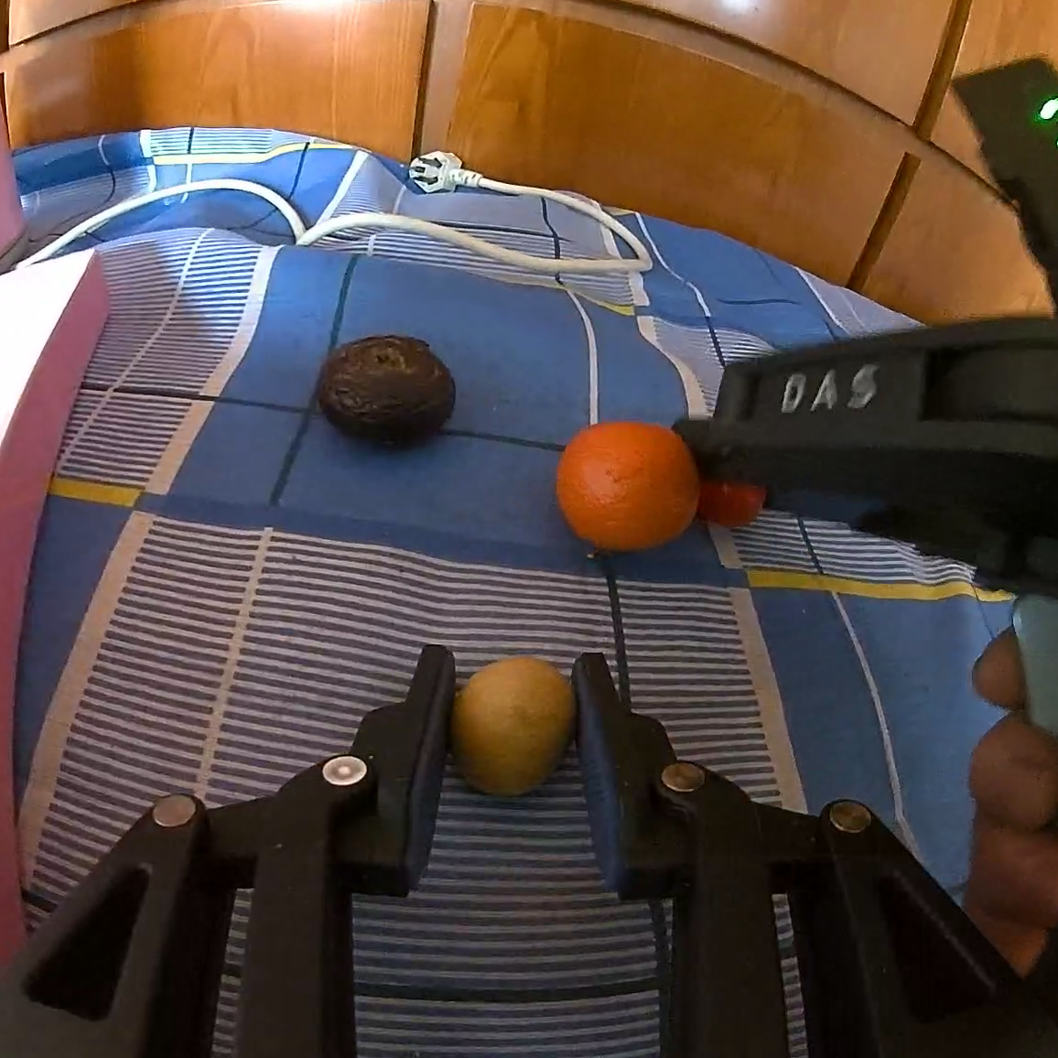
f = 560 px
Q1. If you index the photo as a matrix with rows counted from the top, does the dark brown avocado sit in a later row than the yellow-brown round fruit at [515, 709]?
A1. No

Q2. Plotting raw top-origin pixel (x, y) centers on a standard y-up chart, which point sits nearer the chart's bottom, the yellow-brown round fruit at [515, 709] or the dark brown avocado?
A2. The dark brown avocado

